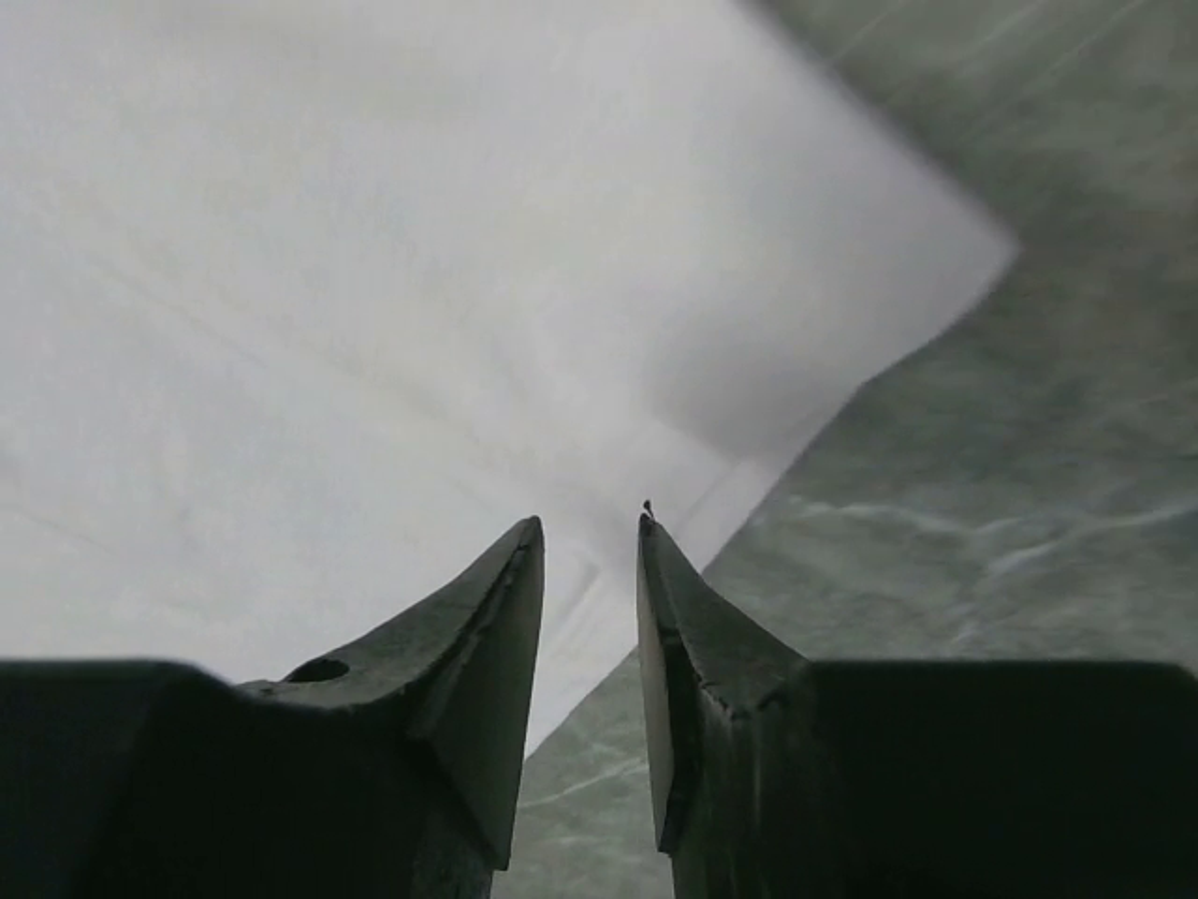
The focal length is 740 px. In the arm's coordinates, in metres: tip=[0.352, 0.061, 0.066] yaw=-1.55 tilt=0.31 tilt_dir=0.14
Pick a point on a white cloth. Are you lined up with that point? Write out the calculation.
White cloth: at (377, 281)
Going straight down, the gripper lands at: (604, 401)
Offset right in the image ~ -0.055 m
Offset up in the image ~ 0.034 m
Image right, in the arm's axes = (cos(yaw), sin(yaw)) = (cos(-1.55), sin(-1.55)) = (0.021, -1.000)
Image up, in the arm's axes = (-sin(yaw), cos(yaw)) = (1.000, 0.021)
Move = offset right * image right + offset up * image up = -0.055 * (0.021, -1.000) + 0.034 * (1.000, 0.021) = (0.033, 0.056) m
Target = tip + move = (0.352, 0.061) + (0.033, 0.056) = (0.385, 0.117) m
Length of the move = sqrt(0.033**2 + 0.056**2) = 0.065 m
Lined up (within 0.02 m)? 0.065 >= 0.02, so no
